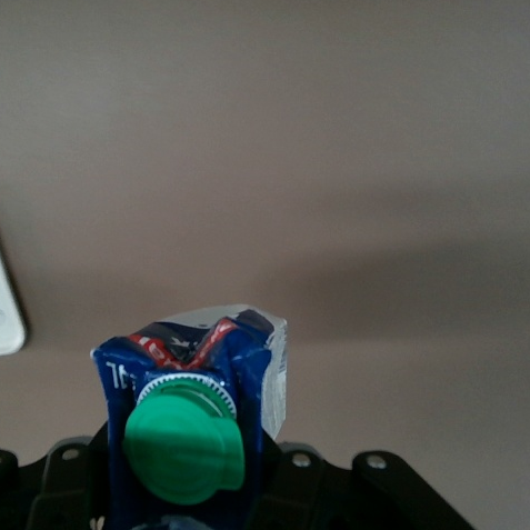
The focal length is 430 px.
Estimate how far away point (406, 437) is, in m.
0.547
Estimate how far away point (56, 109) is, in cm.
47.4
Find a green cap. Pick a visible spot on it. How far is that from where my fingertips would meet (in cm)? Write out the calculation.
Where the fingertips would meet: at (188, 421), depth: about 16.4 cm
Green cap: at (183, 447), depth: about 11.1 cm
Ahead = object depth - fingertip depth = 11.1 - 16.4 = -5.3 cm
Right of the fingertips: about 0.2 cm
Down from the fingertips: about -1.2 cm
Distance = sqrt(ahead^2 + right^2 + down^2) = sqrt((-5.3)^2 + 0.2^2 + (-1.2)^2) = 5.4 cm
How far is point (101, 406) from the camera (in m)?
0.586
